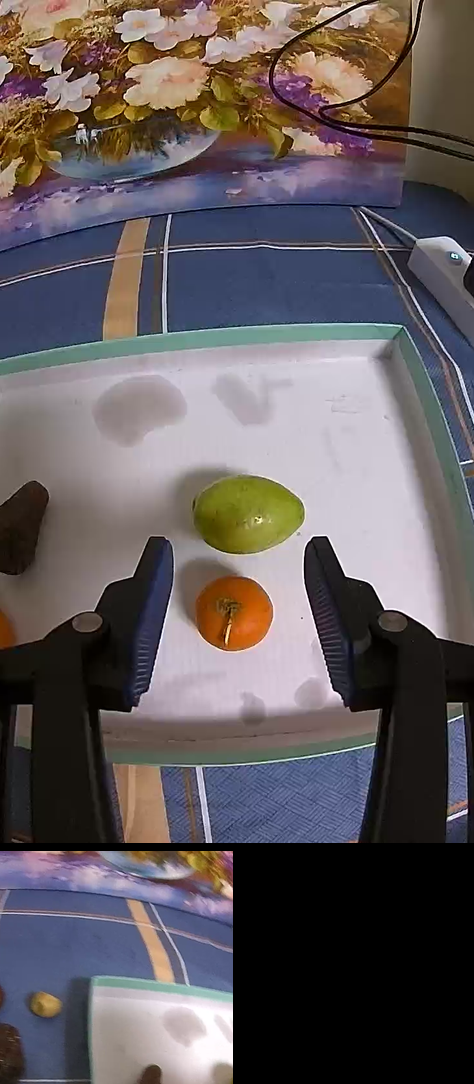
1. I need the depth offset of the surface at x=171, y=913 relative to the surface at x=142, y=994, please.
About 6.3 inches further away.
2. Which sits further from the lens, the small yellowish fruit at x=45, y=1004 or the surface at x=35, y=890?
The surface at x=35, y=890, it's more distant.
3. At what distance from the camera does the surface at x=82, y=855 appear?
14.1 inches from the camera.
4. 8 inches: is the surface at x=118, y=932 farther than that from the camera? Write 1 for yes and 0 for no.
1
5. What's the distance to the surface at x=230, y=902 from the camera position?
Maybe 17.8 inches.
